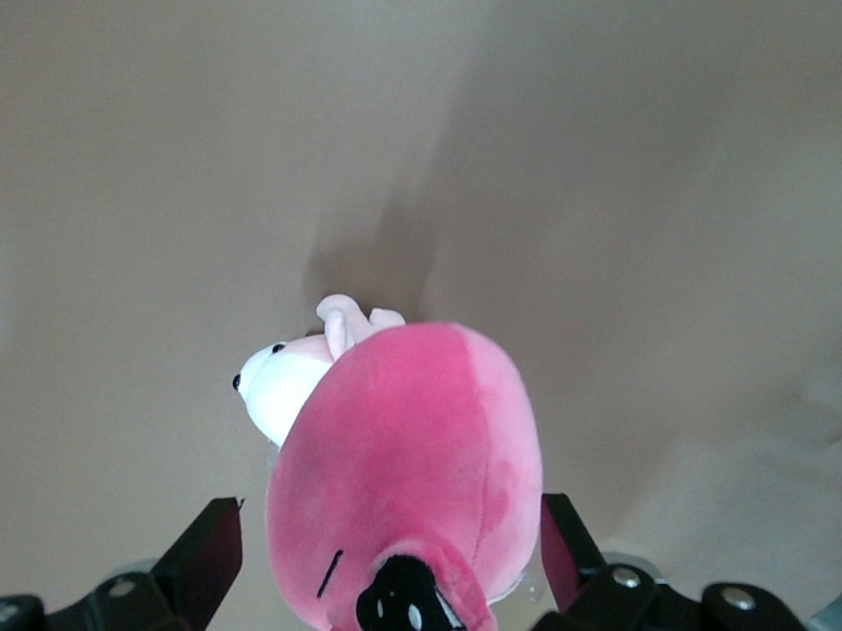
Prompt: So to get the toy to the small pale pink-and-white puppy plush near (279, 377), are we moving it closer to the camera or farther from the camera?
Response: Farther.

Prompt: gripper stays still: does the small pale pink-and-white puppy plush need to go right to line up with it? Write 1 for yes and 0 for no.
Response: 1

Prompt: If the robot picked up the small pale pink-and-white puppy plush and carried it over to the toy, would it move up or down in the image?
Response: Down.

